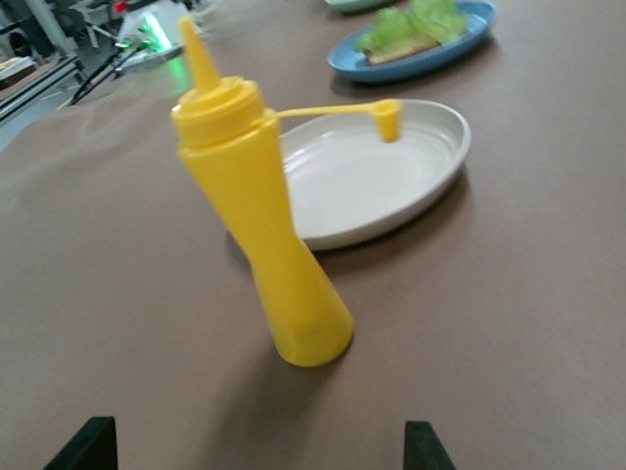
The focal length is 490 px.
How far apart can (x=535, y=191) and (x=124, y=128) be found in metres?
0.651

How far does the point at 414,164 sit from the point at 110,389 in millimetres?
274

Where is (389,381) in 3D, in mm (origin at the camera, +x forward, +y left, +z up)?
(244, -38, -73)

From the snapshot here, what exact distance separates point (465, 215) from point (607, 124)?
0.436 ft

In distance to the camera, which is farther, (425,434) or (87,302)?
(87,302)

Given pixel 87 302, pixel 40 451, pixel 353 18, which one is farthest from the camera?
pixel 353 18

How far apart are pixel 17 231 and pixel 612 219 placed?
0.603 meters

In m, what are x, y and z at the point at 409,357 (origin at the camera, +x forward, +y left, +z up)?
(0.252, -0.049, -0.063)

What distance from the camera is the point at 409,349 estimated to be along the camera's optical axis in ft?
0.839

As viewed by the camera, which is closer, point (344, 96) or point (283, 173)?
point (283, 173)

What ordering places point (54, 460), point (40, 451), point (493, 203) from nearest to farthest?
point (54, 460), point (40, 451), point (493, 203)

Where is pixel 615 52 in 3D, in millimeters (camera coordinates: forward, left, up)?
(441, -264, 159)

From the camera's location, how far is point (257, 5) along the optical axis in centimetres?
127.7

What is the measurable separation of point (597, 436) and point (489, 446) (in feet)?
0.134

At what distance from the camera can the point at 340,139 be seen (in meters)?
0.464

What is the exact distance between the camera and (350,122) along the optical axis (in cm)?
47.0

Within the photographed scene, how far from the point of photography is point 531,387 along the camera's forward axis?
21.8cm

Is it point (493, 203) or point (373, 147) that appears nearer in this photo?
point (493, 203)

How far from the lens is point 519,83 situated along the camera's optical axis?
456 mm

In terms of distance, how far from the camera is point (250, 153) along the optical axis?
19.5 cm

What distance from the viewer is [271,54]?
2.741ft

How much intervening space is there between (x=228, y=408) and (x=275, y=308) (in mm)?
64

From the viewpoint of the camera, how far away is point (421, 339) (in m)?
0.258
